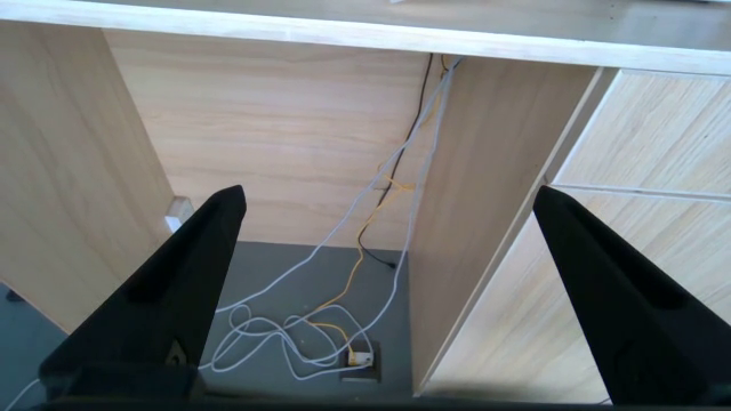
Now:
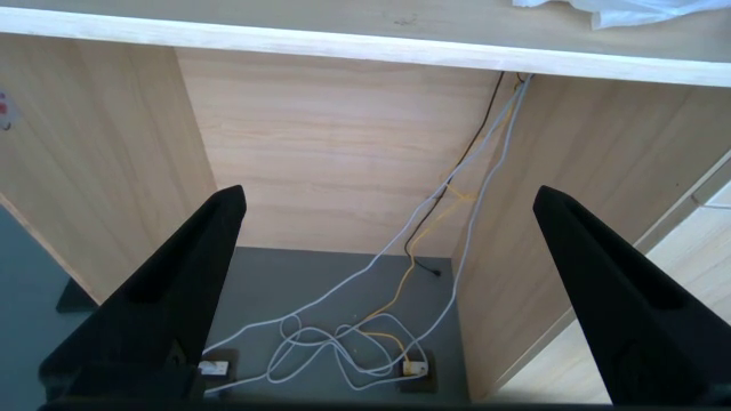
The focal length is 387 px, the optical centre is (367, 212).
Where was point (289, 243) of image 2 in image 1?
[245, 235]
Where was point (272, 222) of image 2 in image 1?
hidden
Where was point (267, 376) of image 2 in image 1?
[212, 365]
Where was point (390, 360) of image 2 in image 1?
[335, 350]
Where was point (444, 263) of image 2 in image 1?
[396, 255]
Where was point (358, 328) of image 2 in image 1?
[307, 319]
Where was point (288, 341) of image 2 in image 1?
[235, 331]
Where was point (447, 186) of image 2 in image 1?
[389, 177]
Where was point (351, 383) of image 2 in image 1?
[294, 372]
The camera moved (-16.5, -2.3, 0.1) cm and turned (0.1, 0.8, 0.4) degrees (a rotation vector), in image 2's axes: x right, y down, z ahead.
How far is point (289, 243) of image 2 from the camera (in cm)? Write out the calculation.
In image 1: (245, 235)
Lens distortion: small
Without the rotation = (245, 235) rotated by (-0.1, -0.8, -0.4) degrees = (239, 237)
Disparity in x = 239 - 289 = -50 px
Pixels from centre = 239 - 367 = -128 px
Depth = (focal length · move right - pixels from centre · move ahead) / disparity = (387 · (-16.5) - (-128) · 0.1) / (-50) = (-6385.5 - (-12.8)) / (-50) = -6372.7 / (-50) = 127.5 cm
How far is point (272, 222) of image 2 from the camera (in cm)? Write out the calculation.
In image 1: hidden, so can't triangulate
Depth ≈ 119.6 cm
